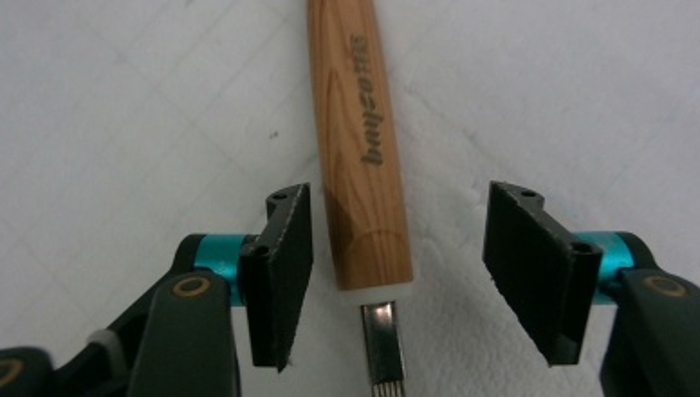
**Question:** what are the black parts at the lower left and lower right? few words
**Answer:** the gripper's two jaws

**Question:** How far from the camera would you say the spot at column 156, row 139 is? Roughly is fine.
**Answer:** I'd say 0.13 meters.

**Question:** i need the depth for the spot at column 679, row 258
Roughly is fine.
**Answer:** The camera is 0.10 meters from the spot at column 679, row 258.

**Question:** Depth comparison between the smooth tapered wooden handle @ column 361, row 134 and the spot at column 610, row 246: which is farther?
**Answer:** I think the smooth tapered wooden handle @ column 361, row 134.

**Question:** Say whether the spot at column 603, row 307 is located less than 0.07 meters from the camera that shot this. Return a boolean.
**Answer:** false

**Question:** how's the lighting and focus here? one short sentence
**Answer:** The light is dim and soft, and the picture is slightly soft but readable.

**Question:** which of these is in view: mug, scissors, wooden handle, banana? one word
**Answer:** handle

